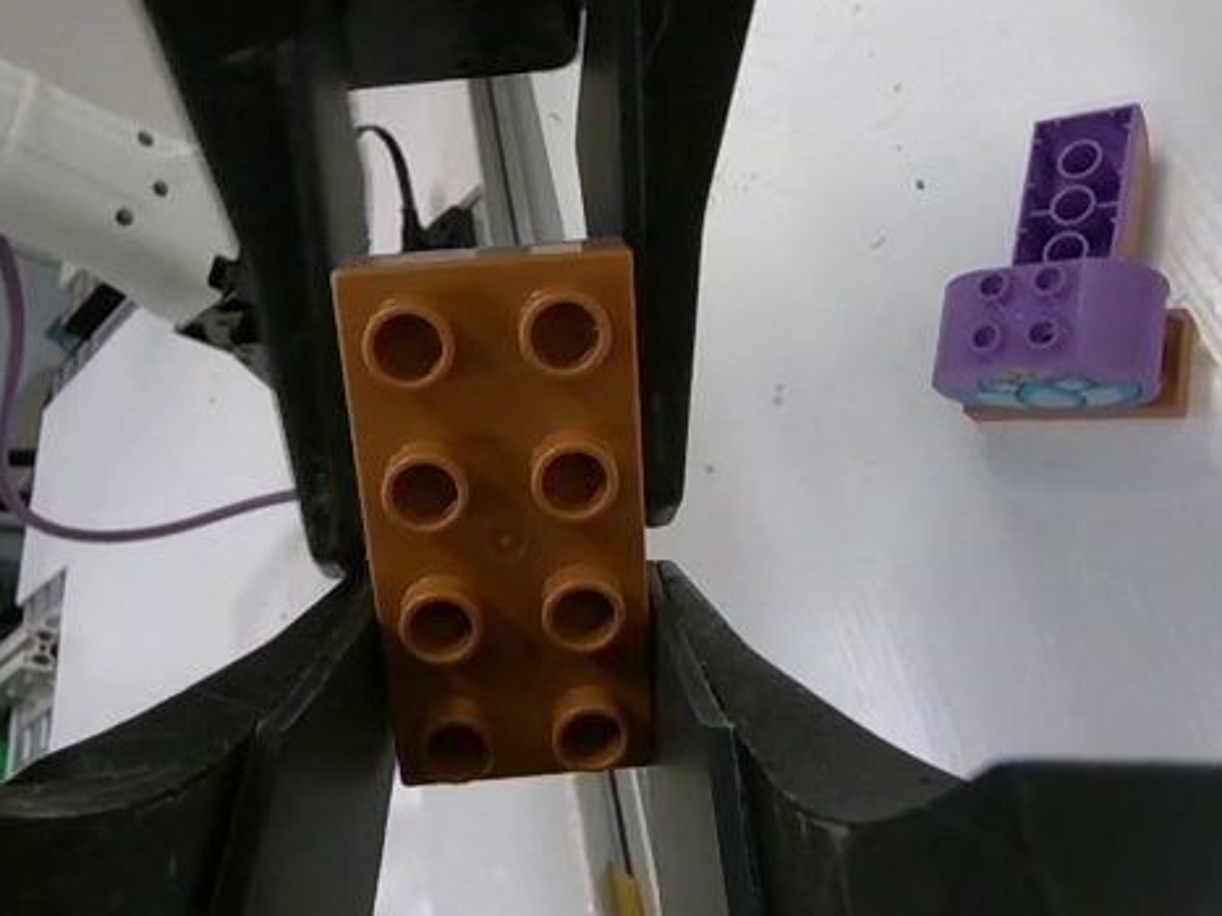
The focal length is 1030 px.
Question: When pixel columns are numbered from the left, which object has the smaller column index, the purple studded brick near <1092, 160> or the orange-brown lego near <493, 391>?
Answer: the orange-brown lego

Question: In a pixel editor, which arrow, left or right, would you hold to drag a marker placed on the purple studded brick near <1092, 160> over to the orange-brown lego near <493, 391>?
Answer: left

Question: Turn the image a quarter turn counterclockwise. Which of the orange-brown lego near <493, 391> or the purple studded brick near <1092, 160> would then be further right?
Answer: the orange-brown lego

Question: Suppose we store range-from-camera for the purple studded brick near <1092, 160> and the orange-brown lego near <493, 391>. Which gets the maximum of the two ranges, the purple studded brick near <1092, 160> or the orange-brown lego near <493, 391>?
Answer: the purple studded brick

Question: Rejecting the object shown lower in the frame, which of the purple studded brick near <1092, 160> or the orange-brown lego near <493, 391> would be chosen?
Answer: the purple studded brick

